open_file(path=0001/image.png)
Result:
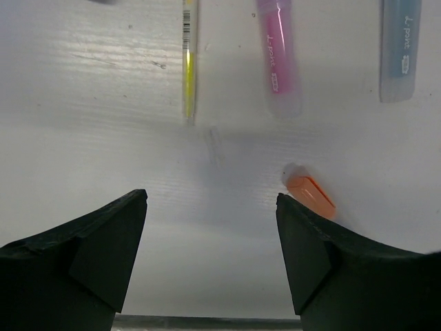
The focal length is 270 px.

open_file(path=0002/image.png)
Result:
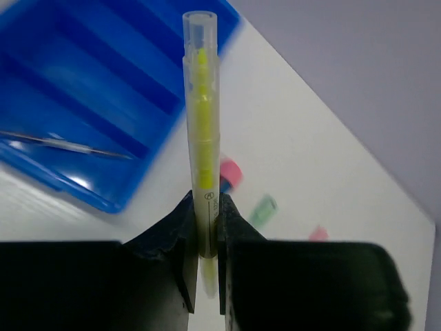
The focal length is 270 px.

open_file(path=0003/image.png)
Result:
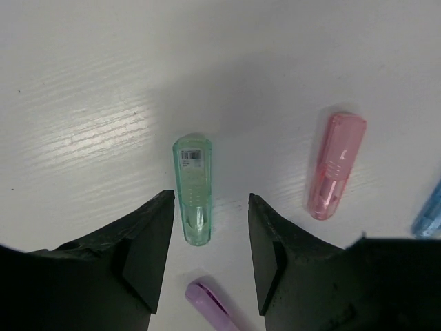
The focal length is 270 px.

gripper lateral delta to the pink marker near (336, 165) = 9 cm to the right
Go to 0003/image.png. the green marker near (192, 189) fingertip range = 4 cm
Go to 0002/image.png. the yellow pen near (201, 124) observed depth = 9 cm
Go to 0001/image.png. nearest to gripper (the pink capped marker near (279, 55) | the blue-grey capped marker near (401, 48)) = the pink capped marker
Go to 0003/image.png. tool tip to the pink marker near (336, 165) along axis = 5 cm
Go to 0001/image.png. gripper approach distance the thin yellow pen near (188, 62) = 10 cm
